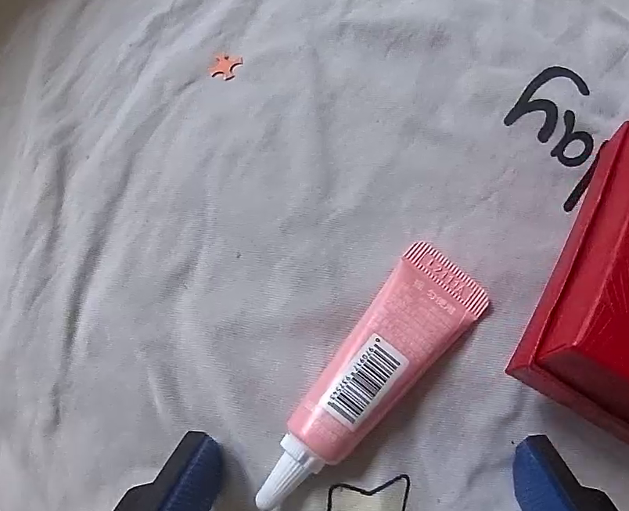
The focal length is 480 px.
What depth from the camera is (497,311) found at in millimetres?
122

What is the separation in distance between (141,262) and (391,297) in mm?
74

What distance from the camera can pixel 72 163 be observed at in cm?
15.4

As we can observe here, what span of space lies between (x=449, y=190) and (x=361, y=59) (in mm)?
55

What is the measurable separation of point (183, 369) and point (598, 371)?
0.105m

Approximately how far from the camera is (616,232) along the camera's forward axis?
0.092 meters

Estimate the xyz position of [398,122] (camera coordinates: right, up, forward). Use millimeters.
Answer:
(25, 41, 142)

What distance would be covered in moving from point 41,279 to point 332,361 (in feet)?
0.331

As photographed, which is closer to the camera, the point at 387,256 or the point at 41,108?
the point at 387,256

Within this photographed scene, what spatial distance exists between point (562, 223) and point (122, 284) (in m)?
0.131

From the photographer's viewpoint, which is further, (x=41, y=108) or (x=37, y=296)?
(x=41, y=108)

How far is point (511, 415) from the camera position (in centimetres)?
11.4

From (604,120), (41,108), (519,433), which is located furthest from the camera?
(41,108)

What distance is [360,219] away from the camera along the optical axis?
135 mm

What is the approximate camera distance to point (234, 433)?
0.400 ft

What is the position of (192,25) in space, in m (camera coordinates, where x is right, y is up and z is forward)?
(-0.048, 0.088, 0.165)

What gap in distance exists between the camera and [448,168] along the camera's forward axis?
0.447 ft

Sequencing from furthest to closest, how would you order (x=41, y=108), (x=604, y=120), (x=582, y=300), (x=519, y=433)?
(x=41, y=108), (x=604, y=120), (x=519, y=433), (x=582, y=300)

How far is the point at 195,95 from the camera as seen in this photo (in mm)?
154

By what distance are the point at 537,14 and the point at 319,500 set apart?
0.587 feet

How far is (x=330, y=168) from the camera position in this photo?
140 mm

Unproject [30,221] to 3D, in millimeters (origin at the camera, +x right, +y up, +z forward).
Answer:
(-101, 15, 150)

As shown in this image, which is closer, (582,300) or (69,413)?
(582,300)
